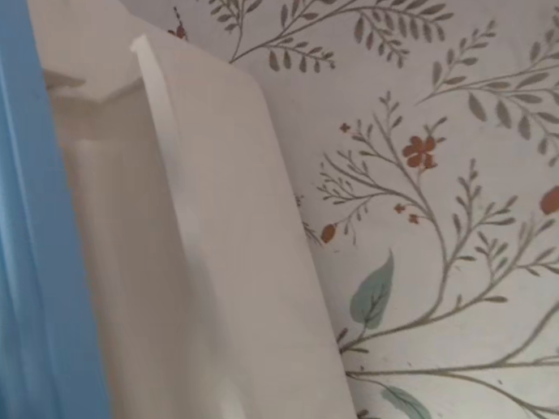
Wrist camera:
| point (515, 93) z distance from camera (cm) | 22.0 |
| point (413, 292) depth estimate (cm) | 24.0 |
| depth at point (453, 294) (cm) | 23.3 |
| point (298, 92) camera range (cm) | 26.1 |
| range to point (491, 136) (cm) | 22.4 |
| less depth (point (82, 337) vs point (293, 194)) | point (82, 337) |
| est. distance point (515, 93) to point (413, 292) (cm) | 8.1 |
